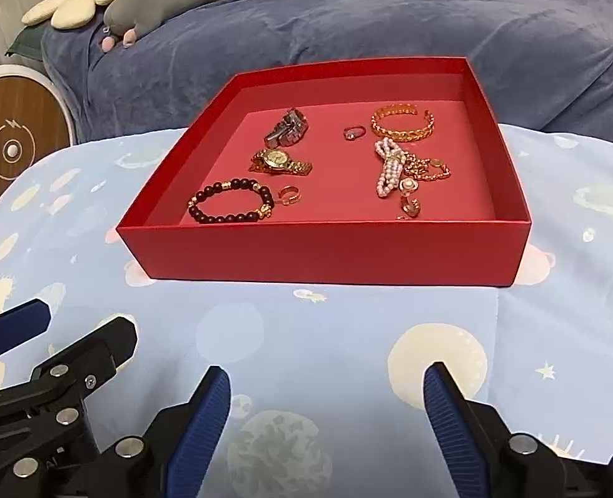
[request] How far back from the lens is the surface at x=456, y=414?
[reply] roughly 3.2 in
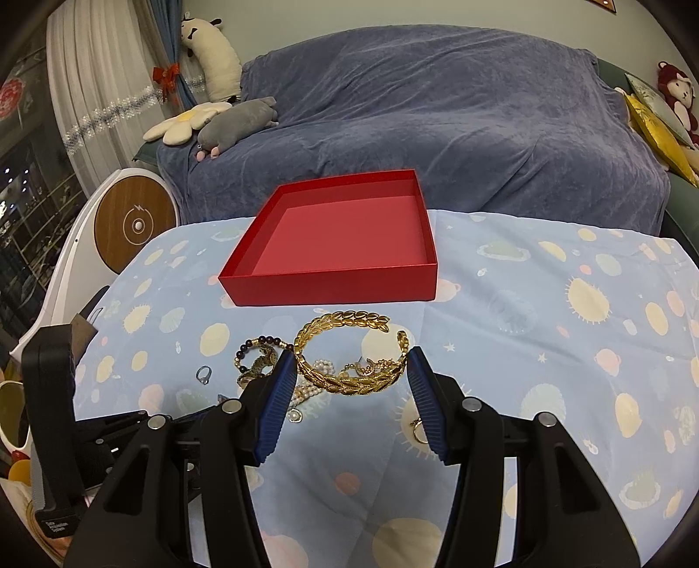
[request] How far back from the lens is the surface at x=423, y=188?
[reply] roughly 30.0 in
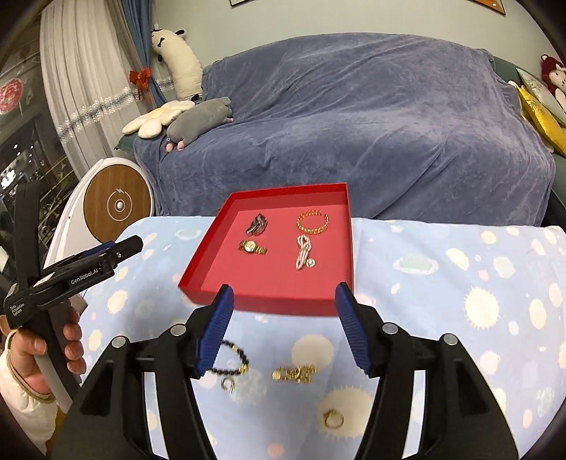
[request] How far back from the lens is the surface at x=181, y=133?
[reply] roughly 39.6 in
